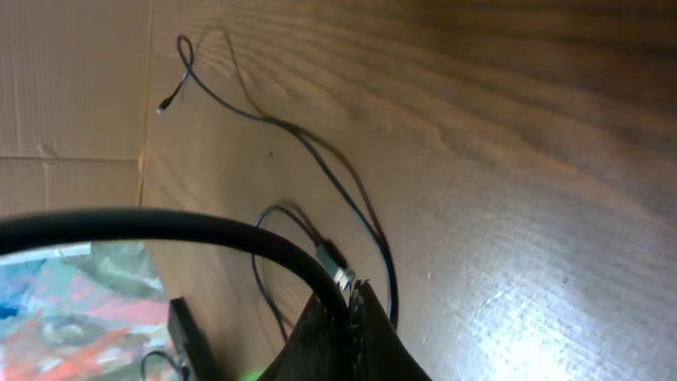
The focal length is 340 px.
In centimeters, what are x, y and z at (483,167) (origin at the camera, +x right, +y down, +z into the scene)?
(7.6, -1.1, 17.5)

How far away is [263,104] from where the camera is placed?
35.2 centimetres

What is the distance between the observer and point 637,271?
0.425 feet

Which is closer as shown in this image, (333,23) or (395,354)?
(395,354)

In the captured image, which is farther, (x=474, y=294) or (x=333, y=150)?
(x=333, y=150)

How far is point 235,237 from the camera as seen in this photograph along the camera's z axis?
0.074 m

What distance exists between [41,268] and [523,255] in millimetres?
998

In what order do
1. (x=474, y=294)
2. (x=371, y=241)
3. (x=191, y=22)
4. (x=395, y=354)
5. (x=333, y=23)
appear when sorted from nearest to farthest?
1. (x=395, y=354)
2. (x=474, y=294)
3. (x=371, y=241)
4. (x=333, y=23)
5. (x=191, y=22)

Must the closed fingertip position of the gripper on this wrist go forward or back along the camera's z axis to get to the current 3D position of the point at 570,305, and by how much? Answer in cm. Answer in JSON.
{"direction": "forward", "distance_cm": 5.2}

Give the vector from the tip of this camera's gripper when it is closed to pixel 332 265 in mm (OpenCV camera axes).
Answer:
(-2, 24, 172)

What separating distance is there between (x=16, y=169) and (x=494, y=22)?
0.893m

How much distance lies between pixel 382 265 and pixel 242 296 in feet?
0.772

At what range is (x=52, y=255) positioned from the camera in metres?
0.786

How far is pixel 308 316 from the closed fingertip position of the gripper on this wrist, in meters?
0.018

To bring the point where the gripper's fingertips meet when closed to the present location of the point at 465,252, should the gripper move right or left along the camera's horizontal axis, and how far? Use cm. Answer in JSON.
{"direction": "right", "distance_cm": 7.0}

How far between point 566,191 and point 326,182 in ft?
0.549

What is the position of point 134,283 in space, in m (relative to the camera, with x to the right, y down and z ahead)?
(-0.548, 0.257, 0.930)

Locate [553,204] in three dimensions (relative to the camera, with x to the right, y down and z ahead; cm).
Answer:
(9.7, 0.7, 15.1)

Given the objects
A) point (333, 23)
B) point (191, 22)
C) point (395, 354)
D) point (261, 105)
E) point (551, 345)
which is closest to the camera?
point (395, 354)

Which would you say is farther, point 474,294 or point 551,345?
point 474,294

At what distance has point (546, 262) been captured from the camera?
15.3 cm

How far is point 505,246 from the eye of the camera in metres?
0.168

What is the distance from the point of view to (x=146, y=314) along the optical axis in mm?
978

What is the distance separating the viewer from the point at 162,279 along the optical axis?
704mm

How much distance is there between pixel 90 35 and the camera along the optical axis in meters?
0.662

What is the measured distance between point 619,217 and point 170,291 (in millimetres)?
699

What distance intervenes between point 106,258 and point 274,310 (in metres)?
0.738
